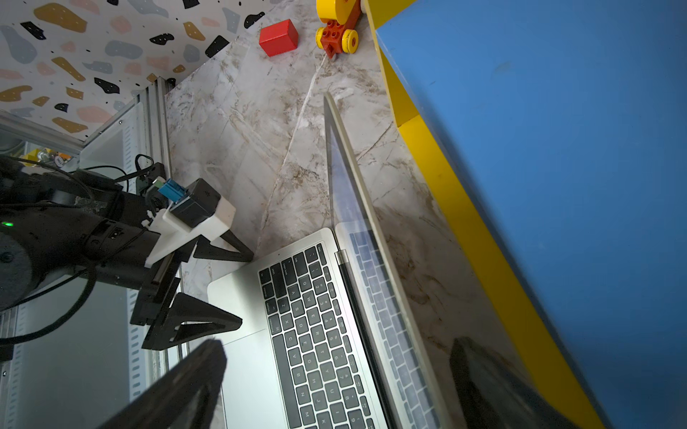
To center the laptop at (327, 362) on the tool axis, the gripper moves 0.014 metres left and 0.179 metres down.
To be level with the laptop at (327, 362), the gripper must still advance 0.113 metres.
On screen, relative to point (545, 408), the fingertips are higher.
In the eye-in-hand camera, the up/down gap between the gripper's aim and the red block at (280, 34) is 0.155 metres up.
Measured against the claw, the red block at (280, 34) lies left.
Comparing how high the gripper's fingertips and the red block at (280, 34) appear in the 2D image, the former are lower.
